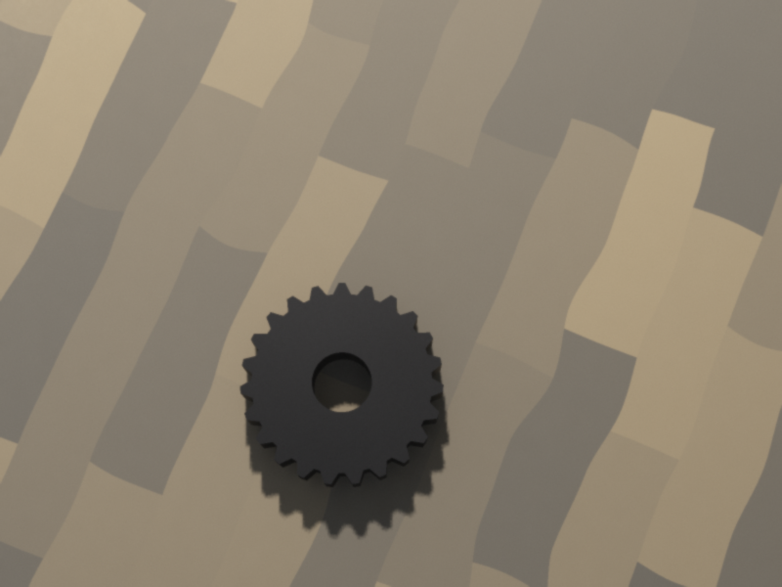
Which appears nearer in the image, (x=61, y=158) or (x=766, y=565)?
(x=766, y=565)

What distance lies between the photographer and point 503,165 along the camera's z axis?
30.0 cm

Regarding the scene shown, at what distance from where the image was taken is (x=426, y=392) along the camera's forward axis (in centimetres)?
27.8

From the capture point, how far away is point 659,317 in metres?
0.292

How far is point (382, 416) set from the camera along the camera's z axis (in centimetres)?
27.7

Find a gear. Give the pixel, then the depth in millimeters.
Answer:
[322, 344], 281 millimeters

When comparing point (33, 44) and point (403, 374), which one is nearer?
point (403, 374)

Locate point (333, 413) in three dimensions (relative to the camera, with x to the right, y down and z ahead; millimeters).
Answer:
(-12, 26, 278)

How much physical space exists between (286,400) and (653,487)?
8.4 cm

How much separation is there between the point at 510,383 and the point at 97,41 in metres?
0.128

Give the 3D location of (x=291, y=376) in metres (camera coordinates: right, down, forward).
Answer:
(-0.022, 0.018, 0.279)

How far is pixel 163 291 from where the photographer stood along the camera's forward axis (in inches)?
11.55

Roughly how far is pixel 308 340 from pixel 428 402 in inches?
1.17

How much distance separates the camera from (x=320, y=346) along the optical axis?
0.281 metres

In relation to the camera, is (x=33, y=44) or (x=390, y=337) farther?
(x=33, y=44)

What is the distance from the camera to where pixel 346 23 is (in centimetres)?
30.8

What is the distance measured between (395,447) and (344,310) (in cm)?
3.2

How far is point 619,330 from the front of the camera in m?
0.291
